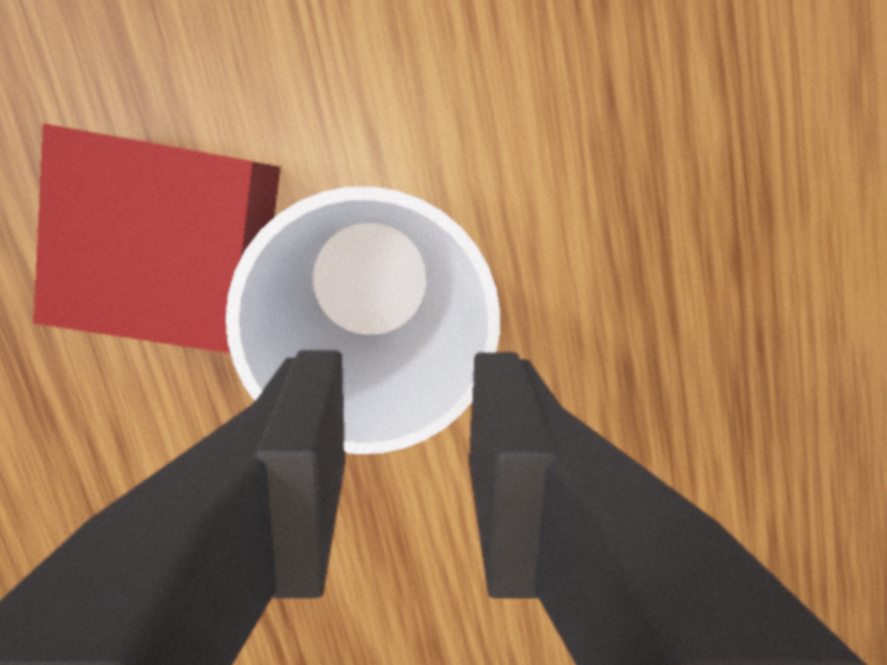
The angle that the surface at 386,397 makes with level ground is 83°.
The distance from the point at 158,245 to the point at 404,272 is 9.8 centimetres.
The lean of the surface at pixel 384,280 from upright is 90°.
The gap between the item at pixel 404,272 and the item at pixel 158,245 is 0.9 centimetres.
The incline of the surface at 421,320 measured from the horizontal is 83°.
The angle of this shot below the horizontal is 77°.
